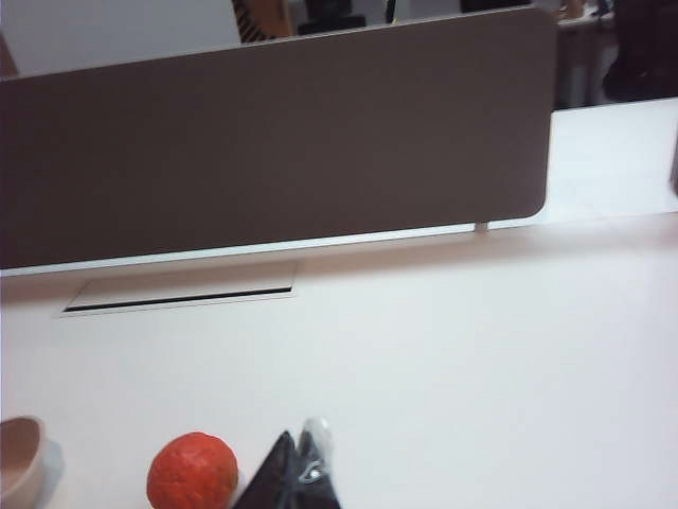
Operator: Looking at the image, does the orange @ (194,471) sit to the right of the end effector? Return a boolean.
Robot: false
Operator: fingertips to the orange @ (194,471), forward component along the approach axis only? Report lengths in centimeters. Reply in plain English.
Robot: Projected onto the approach axis, the distance from the fingertips to the orange @ (194,471) comes to 18.1 centimeters.
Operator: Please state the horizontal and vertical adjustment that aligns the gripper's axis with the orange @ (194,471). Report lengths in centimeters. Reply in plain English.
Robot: The alignment correction needed for the orange @ (194,471) in gripper coordinates is 11.9 centimeters to the left and 28.0 centimeters down.
